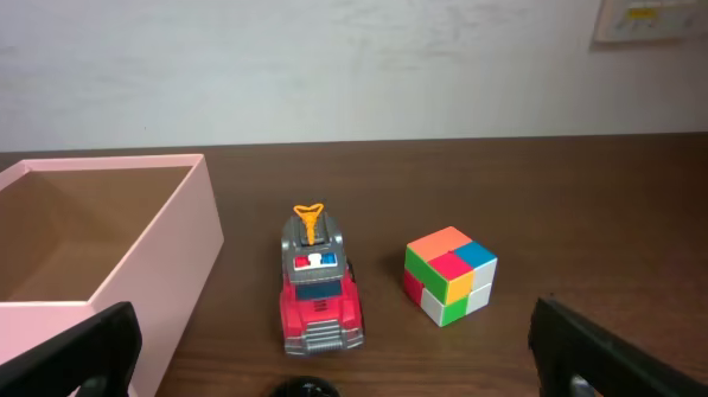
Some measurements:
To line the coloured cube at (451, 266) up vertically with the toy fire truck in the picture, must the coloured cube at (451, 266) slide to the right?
no
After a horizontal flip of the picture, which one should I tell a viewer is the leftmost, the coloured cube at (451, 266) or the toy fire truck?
the coloured cube
